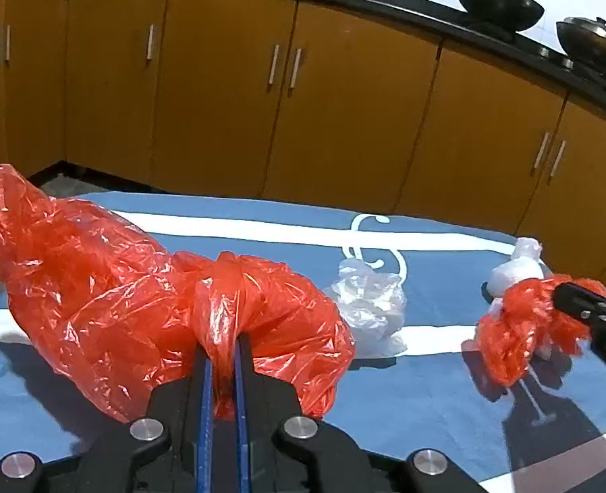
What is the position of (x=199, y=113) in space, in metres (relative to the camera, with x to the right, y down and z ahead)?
(-0.293, -0.391, 1.145)

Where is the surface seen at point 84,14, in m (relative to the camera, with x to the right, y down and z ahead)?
(-0.659, -0.748, 1.038)

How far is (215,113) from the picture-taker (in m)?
1.137

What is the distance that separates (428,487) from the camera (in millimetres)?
62

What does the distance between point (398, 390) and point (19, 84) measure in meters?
1.300

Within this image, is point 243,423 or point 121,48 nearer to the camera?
point 243,423

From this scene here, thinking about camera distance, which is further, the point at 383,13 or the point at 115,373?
the point at 383,13

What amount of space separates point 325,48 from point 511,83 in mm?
502

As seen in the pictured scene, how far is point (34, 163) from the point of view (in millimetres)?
1180

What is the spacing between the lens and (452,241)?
1.444 ft

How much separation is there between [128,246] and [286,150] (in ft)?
3.461

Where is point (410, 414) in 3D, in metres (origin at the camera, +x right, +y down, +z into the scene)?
(0.069, 0.101, 0.235)

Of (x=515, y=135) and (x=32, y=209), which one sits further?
(x=515, y=135)

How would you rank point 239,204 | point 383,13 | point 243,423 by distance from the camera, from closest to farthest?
point 243,423 < point 239,204 < point 383,13

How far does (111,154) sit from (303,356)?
1351mm

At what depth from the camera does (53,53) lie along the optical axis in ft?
3.492

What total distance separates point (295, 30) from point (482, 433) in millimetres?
1020

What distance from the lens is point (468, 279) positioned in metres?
0.388

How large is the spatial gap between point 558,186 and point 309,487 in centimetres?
123.1

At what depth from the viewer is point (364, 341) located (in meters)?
0.244

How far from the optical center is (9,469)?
5.2 cm

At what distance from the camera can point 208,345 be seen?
111 millimetres

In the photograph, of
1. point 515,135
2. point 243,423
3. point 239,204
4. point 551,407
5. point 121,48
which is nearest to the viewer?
point 243,423
